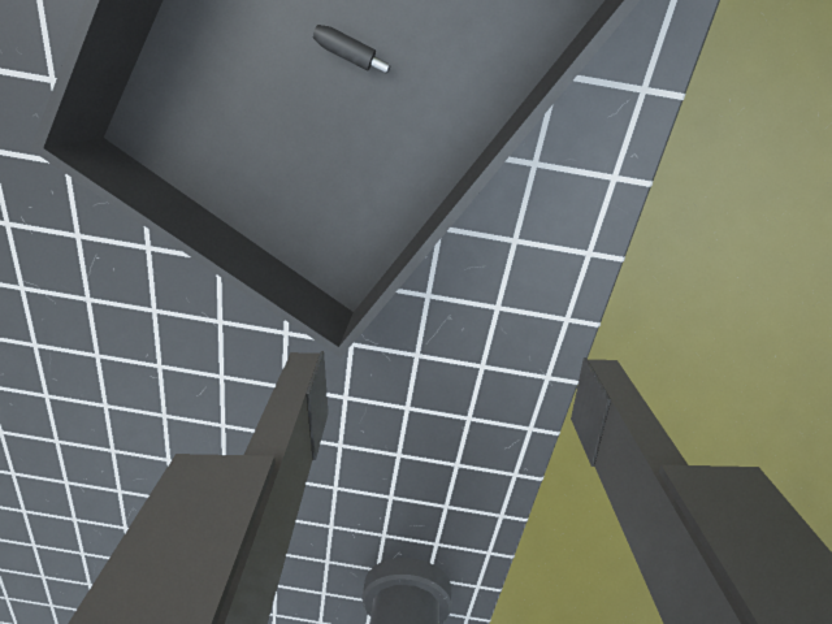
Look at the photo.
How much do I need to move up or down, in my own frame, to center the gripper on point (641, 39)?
up 3.4 inches
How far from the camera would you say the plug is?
roughly 10.7 inches
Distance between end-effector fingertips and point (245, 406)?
roughly 13.0 inches
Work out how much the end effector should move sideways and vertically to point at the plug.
left 1.9 inches, then up 3.3 inches
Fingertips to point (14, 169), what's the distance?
roughly 14.6 inches
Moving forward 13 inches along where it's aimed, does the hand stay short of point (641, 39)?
no
